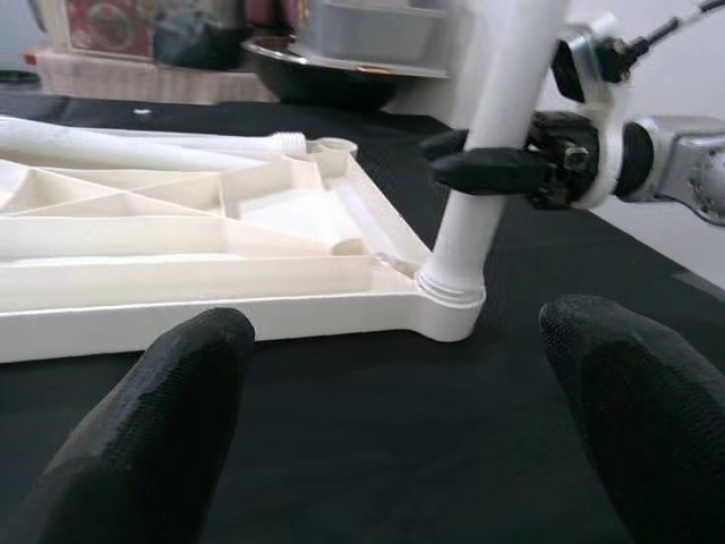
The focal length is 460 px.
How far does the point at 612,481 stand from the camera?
0.249 ft

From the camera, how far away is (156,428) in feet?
0.208

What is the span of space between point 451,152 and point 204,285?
19.0 cm

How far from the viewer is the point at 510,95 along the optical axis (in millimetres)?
254

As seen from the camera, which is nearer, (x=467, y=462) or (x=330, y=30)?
(x=467, y=462)

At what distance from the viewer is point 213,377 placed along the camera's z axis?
79 mm

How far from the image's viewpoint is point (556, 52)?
0.828ft

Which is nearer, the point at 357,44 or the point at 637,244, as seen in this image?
the point at 637,244

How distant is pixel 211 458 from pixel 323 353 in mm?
237

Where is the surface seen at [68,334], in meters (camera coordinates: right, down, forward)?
(-0.178, 0.040, 0.271)

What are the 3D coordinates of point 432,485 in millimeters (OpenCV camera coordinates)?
(33, 114, 239)

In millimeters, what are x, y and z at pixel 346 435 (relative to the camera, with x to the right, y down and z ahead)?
(-13, 94, 258)

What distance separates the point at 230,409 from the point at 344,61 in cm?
79.8

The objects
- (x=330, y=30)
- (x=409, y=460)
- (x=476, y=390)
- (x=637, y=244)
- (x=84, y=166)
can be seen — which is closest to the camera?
(x=409, y=460)

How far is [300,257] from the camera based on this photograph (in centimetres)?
33.5

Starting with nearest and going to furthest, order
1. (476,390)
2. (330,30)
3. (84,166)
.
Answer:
(476,390)
(84,166)
(330,30)

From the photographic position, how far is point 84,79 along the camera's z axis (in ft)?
2.989

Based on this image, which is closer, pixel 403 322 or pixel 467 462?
pixel 467 462

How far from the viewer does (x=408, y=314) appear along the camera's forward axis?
325 millimetres

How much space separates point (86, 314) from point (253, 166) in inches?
9.96

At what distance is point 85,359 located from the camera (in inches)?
10.93

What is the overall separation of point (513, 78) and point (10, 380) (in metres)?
0.326

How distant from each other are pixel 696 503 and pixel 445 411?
23.1cm
